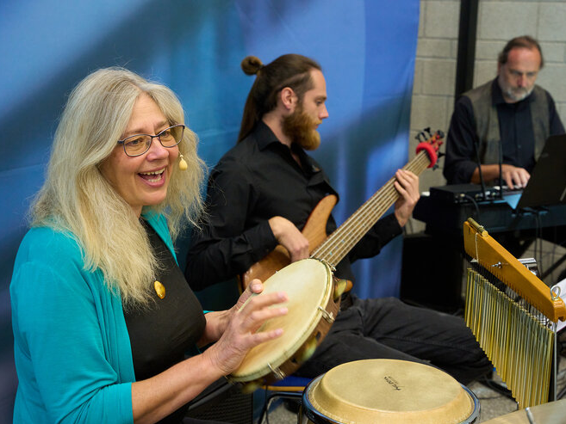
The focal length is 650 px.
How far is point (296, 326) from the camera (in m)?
1.360
